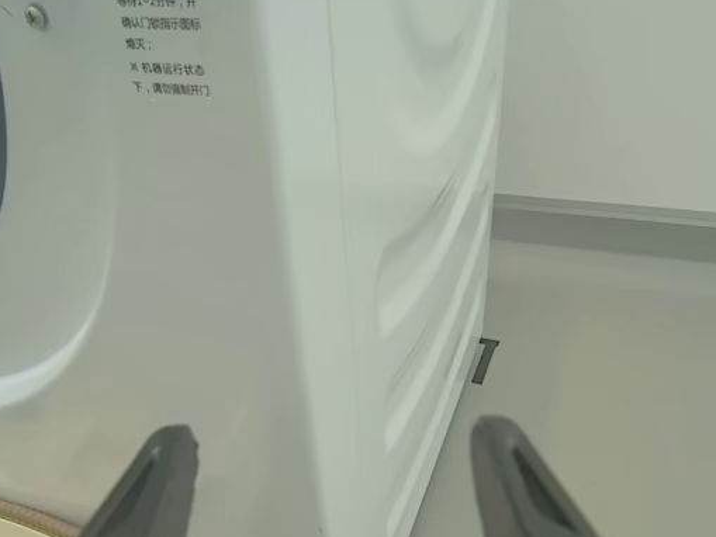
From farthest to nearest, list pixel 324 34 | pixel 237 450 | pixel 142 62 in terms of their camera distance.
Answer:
pixel 237 450 → pixel 324 34 → pixel 142 62

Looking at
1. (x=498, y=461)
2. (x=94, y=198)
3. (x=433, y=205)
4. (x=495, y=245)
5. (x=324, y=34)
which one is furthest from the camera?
(x=495, y=245)

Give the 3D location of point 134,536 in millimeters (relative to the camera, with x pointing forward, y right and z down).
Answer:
(80, -27, 33)

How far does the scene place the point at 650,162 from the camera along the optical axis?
0.845m

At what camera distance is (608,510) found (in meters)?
0.594

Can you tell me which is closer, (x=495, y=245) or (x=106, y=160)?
(x=106, y=160)

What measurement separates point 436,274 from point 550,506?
408 mm

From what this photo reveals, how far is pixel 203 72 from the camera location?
231 mm

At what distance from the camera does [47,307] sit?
0.352m

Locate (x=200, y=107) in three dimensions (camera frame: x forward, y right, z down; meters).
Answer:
(0.238, -0.052, -0.053)

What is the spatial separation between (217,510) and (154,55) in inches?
9.90

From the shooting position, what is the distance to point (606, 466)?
0.638 meters

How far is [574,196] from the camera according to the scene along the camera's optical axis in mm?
889

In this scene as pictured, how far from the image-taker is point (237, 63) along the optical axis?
0.225 metres

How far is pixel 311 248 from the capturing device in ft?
0.909

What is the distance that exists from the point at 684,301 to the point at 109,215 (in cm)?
74.9

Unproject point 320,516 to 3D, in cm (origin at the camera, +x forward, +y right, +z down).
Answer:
(34.9, -1.9, 13.0)

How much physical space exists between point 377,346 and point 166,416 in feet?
0.391

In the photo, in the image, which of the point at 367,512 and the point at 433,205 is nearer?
the point at 367,512

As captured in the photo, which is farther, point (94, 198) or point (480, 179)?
point (480, 179)

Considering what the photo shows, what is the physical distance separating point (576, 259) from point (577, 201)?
8.3 centimetres

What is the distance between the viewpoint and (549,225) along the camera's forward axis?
100.5cm

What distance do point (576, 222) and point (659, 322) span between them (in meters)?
0.233
